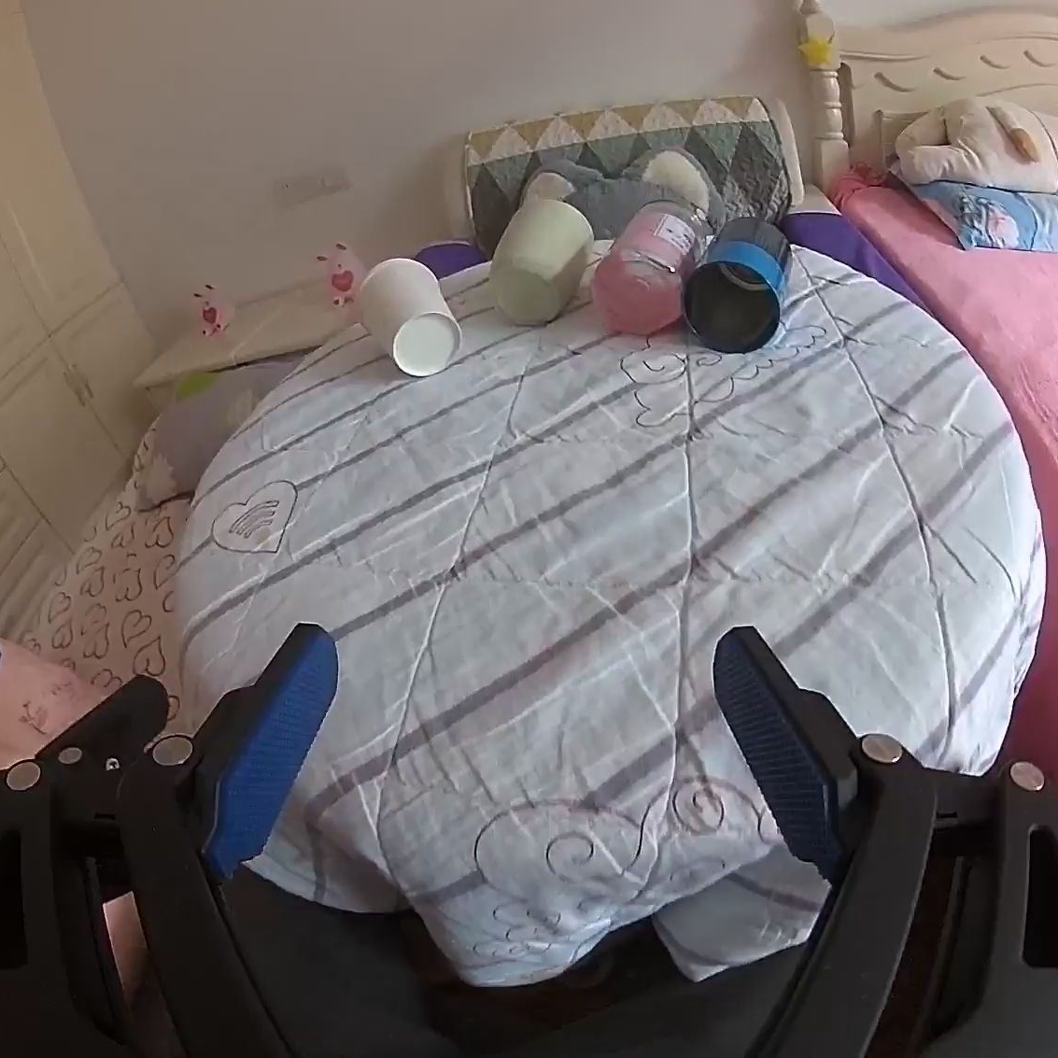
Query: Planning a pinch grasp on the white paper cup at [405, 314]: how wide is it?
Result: 59 mm.
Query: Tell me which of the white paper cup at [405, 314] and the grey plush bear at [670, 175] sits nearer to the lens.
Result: The white paper cup.
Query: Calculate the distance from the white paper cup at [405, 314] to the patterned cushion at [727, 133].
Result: 934 mm.
